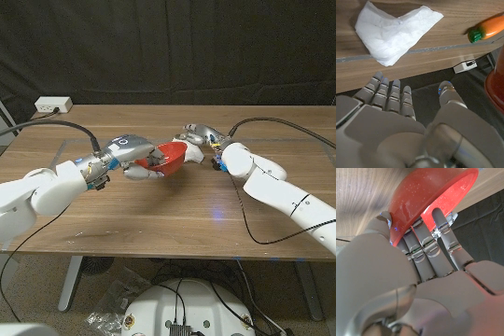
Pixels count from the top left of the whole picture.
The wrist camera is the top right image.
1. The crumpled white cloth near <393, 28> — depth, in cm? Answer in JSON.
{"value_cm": 15.4}
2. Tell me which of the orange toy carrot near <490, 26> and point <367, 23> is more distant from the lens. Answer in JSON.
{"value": "orange toy carrot near <490, 26>"}
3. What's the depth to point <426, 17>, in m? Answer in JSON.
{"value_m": 0.177}
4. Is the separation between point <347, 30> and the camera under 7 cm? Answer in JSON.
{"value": false}
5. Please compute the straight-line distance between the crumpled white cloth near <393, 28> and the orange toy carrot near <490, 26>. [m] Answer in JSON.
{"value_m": 0.247}
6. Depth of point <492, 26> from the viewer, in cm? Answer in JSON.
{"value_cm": 28.4}
